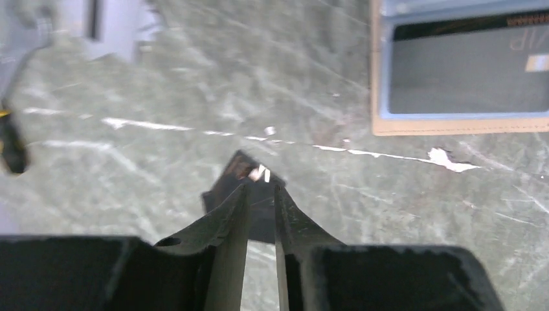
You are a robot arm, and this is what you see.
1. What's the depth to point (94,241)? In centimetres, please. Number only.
3.4
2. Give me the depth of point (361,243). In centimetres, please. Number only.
25.8
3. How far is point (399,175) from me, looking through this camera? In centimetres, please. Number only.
21.5
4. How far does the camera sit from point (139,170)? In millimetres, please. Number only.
302
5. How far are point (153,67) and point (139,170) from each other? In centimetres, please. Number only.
12.0
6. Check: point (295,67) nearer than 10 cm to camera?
No
